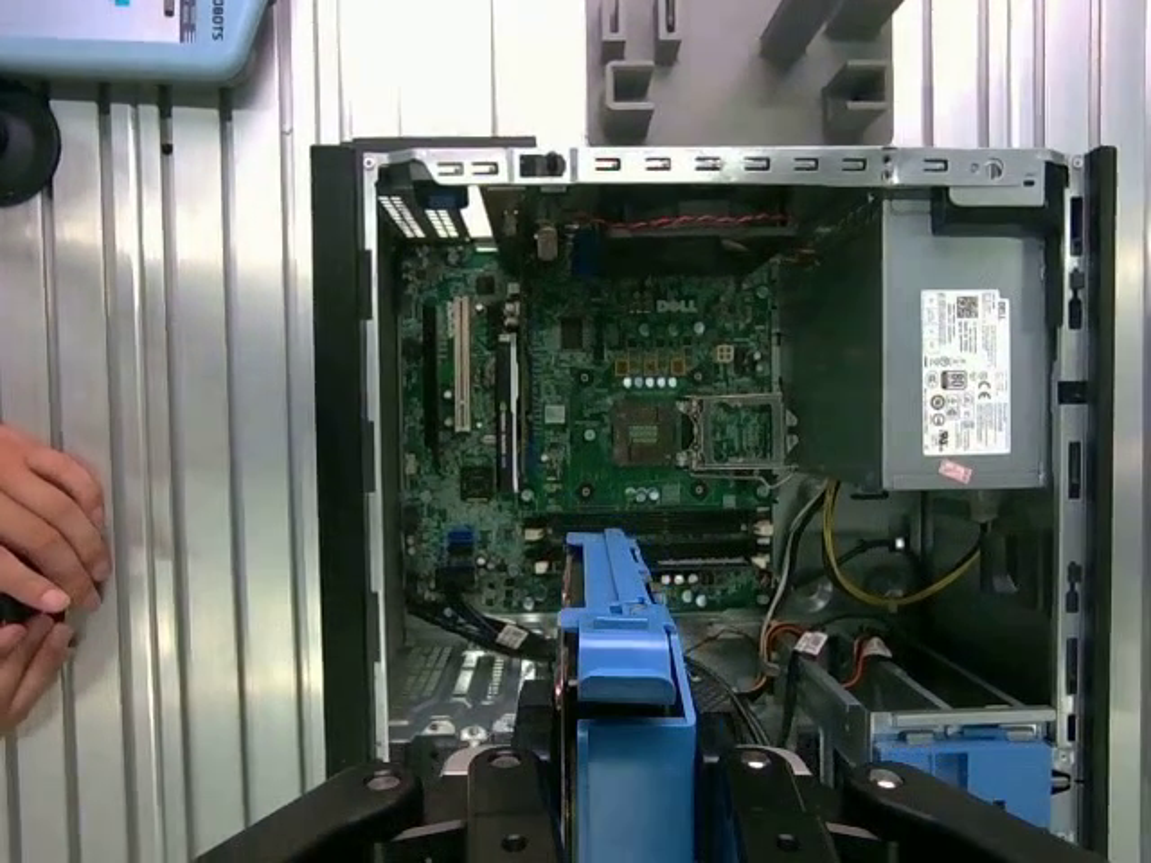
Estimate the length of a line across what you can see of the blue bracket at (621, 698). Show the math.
Real size ≈ 2.2 cm
Opposite edges: (577, 701), (690, 694)
Size in the image = √((690 − 577)² + (701 − 694)²) = 113 px
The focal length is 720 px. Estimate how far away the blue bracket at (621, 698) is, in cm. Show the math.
Depth = focal length × real size ÷ size in the image = 720 × 2.2 ÷ 113 = 14.0 cm
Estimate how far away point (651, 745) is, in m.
0.128
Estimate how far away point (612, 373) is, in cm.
46.9
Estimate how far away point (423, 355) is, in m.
0.460
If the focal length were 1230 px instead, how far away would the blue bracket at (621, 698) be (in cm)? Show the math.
Depth = focal length × real size ÷ size in the image = 1230 × 2.2 ÷ 113 = 23.9 cm
